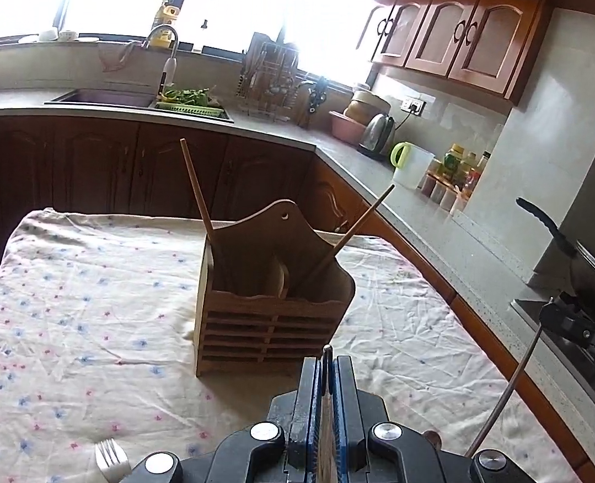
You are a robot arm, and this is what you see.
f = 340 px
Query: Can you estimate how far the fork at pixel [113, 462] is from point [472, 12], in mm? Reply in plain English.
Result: Best guess: 1529 mm.
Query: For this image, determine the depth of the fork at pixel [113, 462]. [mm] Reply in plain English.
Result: It's roughly 210 mm from the lens.
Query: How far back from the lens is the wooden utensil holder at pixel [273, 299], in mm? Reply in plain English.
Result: 310 mm or so.
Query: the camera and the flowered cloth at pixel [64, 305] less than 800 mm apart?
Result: Yes.
